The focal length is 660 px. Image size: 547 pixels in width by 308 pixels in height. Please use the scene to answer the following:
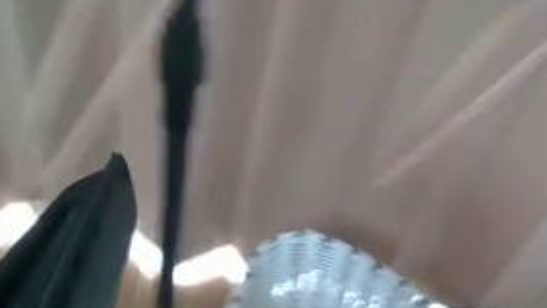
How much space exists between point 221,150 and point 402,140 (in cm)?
26.9

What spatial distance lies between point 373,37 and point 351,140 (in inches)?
7.64

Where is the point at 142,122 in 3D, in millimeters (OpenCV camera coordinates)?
(-183, -42, 959)

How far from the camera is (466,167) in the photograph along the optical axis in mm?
1008

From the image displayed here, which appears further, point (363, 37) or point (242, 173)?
point (242, 173)

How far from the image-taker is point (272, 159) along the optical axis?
3.330 feet

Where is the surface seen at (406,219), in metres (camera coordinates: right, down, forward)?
(0.228, 0.114, 1.115)

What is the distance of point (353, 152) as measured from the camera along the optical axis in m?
0.993

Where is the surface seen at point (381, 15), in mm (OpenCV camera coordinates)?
(130, -164, 795)

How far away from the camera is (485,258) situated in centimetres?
117.6

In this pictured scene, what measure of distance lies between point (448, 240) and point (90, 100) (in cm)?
64.3

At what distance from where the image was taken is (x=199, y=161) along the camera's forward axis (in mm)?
1026

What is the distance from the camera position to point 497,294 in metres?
1.227

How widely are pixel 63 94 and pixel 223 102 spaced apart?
214 millimetres

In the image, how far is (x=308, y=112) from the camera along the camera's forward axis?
932 millimetres

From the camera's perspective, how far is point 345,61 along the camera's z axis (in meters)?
0.857

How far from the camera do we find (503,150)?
970 millimetres

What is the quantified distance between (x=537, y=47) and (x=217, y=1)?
39.9 cm

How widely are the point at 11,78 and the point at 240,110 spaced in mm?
303
